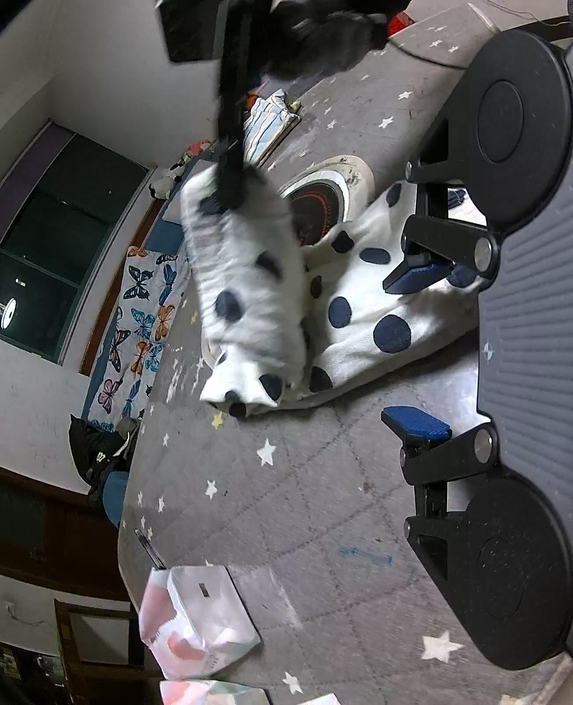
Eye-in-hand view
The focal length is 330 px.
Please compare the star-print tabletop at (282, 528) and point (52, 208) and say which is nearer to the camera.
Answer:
The star-print tabletop at (282, 528)
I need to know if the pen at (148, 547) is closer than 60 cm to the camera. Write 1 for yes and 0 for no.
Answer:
1
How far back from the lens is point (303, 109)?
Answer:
Roughly 61 cm
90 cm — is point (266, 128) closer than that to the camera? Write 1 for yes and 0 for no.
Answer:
1
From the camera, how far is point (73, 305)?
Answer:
Roughly 227 cm
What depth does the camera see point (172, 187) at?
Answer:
Roughly 214 cm
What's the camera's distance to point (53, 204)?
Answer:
Roughly 210 cm
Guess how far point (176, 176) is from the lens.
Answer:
Roughly 215 cm
